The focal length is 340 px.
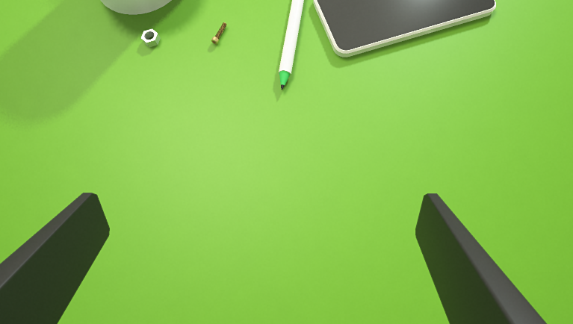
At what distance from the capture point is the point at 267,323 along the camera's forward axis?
22.4 centimetres

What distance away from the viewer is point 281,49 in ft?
0.962

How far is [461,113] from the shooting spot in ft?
0.879

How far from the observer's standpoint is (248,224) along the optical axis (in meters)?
0.245

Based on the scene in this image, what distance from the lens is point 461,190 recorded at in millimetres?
248

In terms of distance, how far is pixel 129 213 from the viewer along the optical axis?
251mm

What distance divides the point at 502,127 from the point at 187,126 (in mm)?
249

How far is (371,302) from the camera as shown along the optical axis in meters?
0.226

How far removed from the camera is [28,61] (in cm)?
29.8

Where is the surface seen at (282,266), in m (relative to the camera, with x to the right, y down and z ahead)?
(-0.002, 0.073, 0.235)

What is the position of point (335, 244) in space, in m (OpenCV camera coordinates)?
(0.034, 0.058, 0.239)

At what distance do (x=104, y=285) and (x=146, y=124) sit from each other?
12.4 cm

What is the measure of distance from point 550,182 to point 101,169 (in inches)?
13.32

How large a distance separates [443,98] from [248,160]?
16.4cm
